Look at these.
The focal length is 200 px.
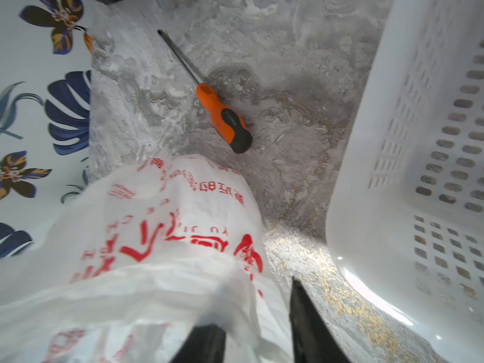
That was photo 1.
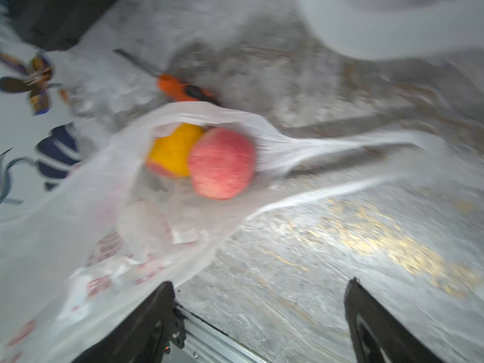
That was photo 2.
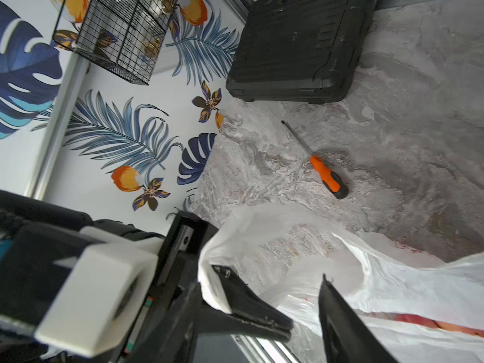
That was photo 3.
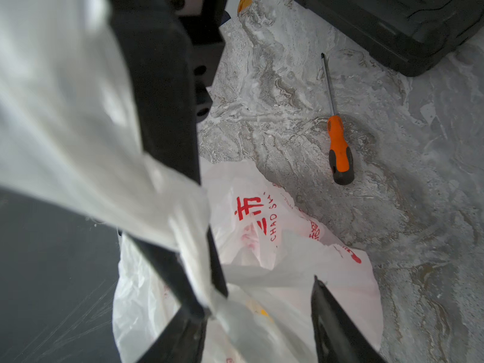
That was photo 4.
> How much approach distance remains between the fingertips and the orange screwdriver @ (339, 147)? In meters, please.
0.229 metres
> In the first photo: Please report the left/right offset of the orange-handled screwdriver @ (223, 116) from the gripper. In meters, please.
Left by 0.047 metres
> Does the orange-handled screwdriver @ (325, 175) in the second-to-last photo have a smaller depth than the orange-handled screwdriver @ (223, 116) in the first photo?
No
